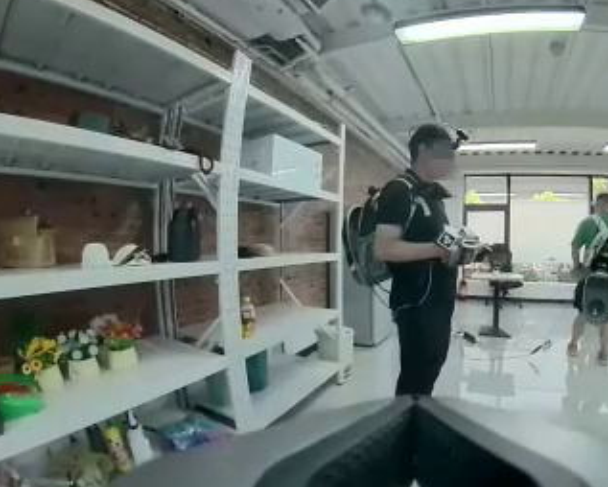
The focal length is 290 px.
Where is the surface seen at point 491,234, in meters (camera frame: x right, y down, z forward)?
(3.284, -0.203, 4.421)

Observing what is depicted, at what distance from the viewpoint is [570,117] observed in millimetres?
2339

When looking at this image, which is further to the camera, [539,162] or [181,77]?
[539,162]

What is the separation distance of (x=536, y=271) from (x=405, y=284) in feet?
14.957

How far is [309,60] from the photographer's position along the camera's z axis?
2120mm

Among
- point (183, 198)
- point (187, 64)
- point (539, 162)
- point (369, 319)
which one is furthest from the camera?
point (539, 162)

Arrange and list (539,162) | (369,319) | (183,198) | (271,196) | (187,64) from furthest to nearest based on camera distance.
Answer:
(539,162)
(369,319)
(271,196)
(183,198)
(187,64)

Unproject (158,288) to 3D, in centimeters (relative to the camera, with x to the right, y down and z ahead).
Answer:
(-78.4, 22.5, 159.9)

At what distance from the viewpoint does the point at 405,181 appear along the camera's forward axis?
3.687 ft

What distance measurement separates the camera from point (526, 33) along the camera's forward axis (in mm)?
1557

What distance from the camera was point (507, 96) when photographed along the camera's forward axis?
251.0 centimetres

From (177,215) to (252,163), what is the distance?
61.4 cm

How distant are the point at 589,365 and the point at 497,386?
1006mm

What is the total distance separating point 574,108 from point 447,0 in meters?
2.260

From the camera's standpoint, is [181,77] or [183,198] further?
[183,198]

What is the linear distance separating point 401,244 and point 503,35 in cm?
211.3

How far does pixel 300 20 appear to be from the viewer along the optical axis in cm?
171.7

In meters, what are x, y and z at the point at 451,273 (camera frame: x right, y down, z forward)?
(0.611, 0.124, 1.108)

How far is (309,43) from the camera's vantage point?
6.757 ft

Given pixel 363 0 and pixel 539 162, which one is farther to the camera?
pixel 539 162

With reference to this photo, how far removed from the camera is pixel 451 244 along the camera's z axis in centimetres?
99.3

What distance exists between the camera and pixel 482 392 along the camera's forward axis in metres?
1.590

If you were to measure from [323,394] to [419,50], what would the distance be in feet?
9.565
